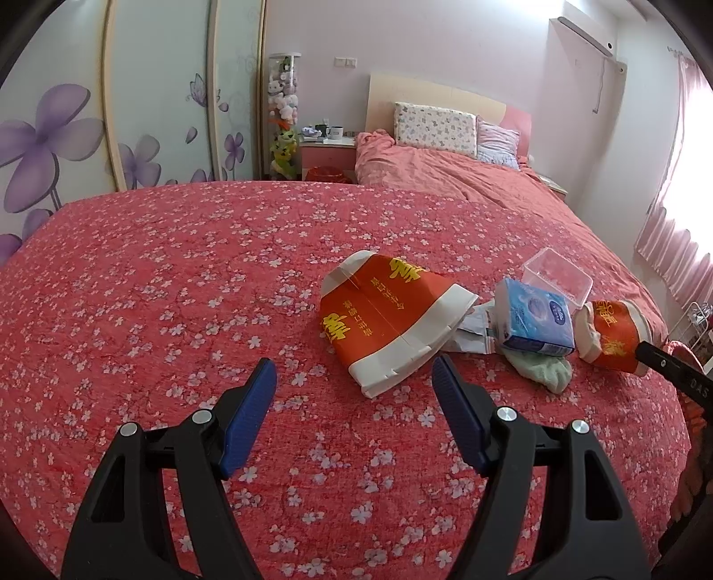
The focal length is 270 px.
- the flowered bedspread at (178, 290) further than 8.3 centimetres from cam
Return a boolean.
- true
